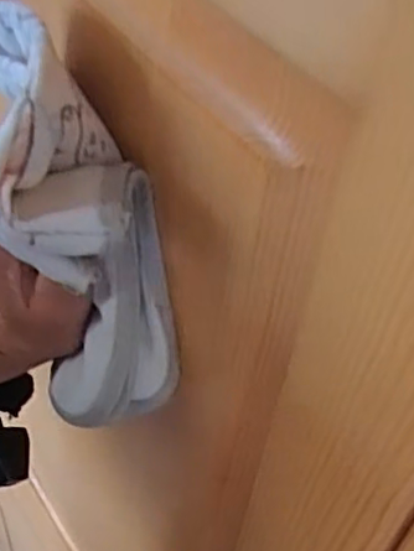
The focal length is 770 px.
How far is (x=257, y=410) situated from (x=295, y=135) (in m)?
0.118

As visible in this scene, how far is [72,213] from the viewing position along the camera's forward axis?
0.817 ft

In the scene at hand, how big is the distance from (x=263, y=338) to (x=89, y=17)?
0.439 feet

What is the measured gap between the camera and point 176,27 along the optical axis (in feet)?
0.800

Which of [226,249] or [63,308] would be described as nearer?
[226,249]

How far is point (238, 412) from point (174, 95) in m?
0.133

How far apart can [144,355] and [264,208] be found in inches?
4.31

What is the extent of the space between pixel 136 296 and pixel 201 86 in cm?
9.7

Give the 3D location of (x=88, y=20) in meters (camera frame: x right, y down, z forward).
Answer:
(-0.044, -0.092, 0.300)

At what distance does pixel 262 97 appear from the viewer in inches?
8.87

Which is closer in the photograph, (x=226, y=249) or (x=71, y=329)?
(x=226, y=249)

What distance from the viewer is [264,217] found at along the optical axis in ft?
0.794

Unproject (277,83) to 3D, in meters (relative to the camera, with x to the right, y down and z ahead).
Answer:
(0.018, -0.049, 0.216)

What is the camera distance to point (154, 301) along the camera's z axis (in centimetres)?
31.6

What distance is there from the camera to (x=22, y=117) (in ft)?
0.827

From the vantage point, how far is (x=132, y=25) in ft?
0.888

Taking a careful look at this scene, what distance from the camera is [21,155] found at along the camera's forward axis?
0.821 ft

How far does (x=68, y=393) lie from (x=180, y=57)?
0.164 meters

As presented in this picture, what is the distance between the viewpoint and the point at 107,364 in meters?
0.325

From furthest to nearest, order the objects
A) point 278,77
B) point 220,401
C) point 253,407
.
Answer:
point 220,401 > point 253,407 > point 278,77

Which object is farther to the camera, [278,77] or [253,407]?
[253,407]

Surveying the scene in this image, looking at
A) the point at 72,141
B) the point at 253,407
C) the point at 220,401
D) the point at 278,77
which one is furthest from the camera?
the point at 220,401

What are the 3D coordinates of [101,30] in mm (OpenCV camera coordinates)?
(-39, -87, 295)
